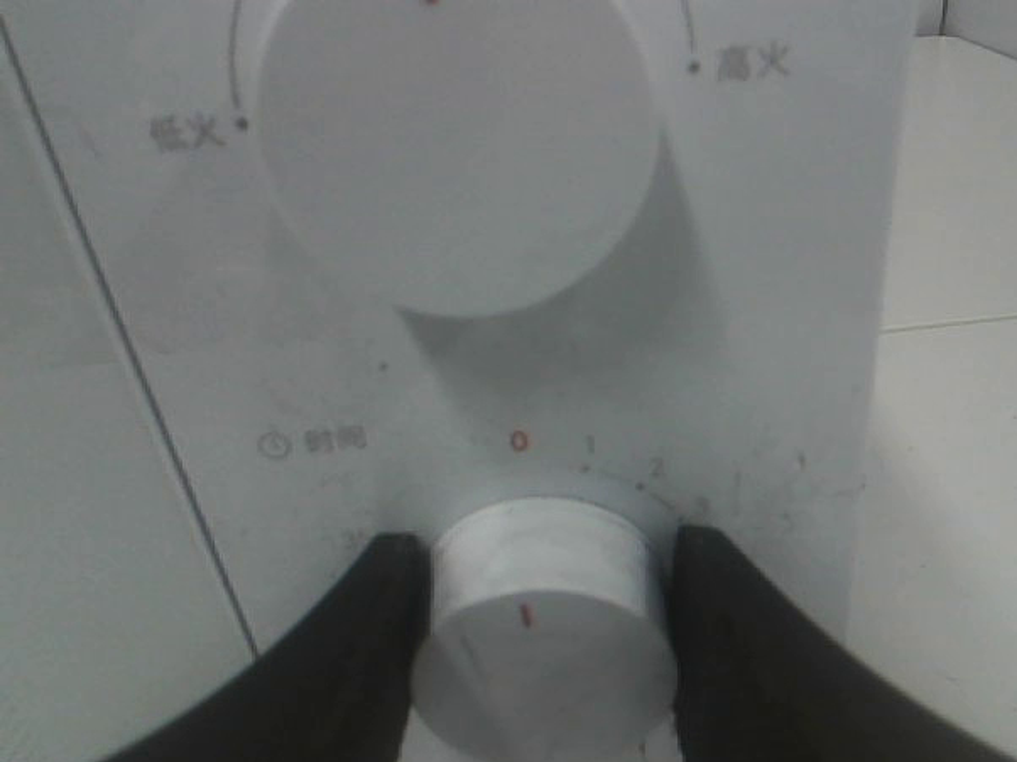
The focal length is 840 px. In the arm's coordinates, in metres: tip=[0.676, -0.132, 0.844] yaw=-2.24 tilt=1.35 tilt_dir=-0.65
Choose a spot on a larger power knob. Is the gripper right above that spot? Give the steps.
Larger power knob: at (455, 154)
Going straight down, the gripper lands at: (541, 592)
Error right in the picture: about -0.002 m
Error up in the picture: about -0.008 m (as if seen from straight overhead; perspective puts the point's pixel above the landing spot)
Picture right, in the arm's axes = (cos(yaw), sin(yaw)) = (cos(-2.24), sin(-2.24)) = (-0.620, -0.784)
Picture up, in the arm's axes = (-sin(yaw), cos(yaw)) = (0.784, -0.620)
Move = error right * picture right + error up * picture up = -0.002 * (-0.620, -0.784) + (-0.008) * (0.784, -0.620) = (-0.005, 0.007) m
Target = tip + move = (0.676, -0.132) + (-0.005, 0.007) = (0.671, -0.125) m
Length of the move = sqrt((-0.005)^2 + 0.007^2) = 0.009 m
Lined up (within 0.02 m)? 0.009 < 0.02, so yes
